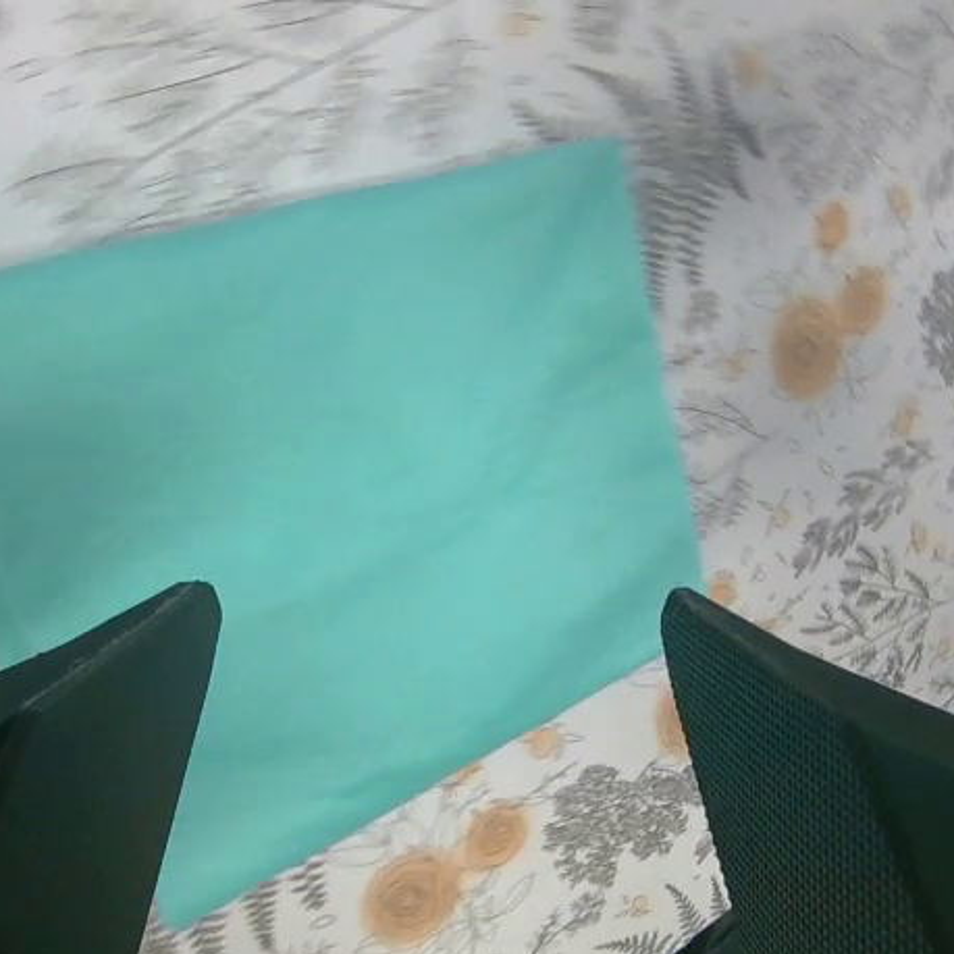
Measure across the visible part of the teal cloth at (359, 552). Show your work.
True span: about 21.4 cm
Endpoints: (236, 219), (441, 775)
Apparent span = sqrt((441 - 236)^2 + (775 - 219)^2) = 593 px
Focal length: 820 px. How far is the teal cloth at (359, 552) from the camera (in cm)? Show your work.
Depth = focal length * true span / apparent span = 820 * 21.4 / 593 = 29.6 cm
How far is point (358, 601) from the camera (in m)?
0.293
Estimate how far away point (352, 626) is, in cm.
29.4
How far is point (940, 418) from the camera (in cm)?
41.0
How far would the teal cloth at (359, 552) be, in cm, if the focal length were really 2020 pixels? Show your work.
Depth = focal length * true span / apparent span = 2020 * 21.4 / 593 = 72.9 cm
